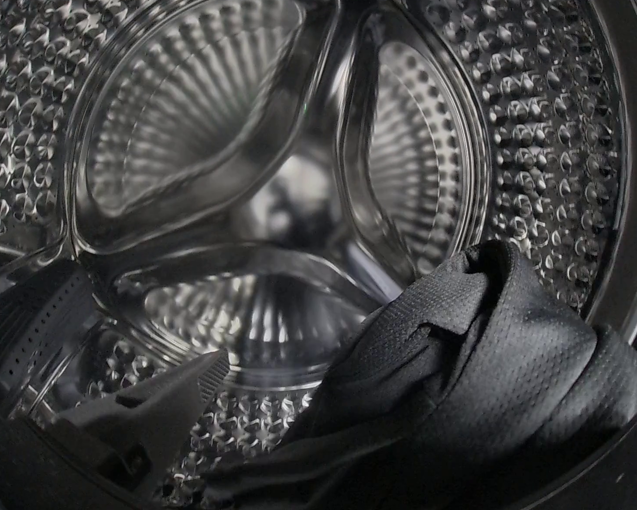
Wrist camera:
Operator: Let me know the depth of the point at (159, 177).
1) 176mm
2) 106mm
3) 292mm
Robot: 1)
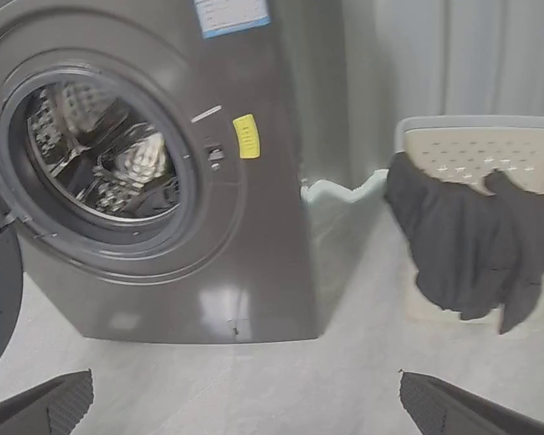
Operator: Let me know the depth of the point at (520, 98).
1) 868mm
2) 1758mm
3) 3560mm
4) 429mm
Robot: 1)
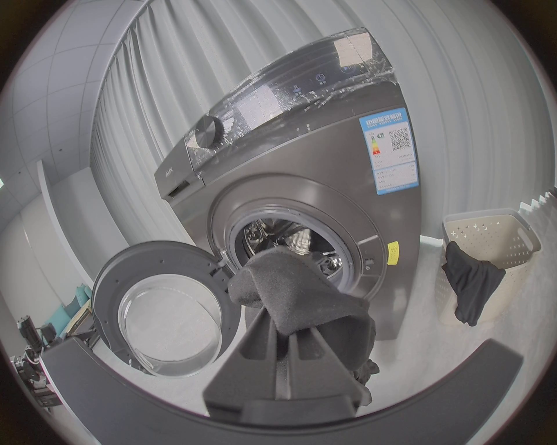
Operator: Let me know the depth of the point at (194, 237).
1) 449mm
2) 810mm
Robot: 1)
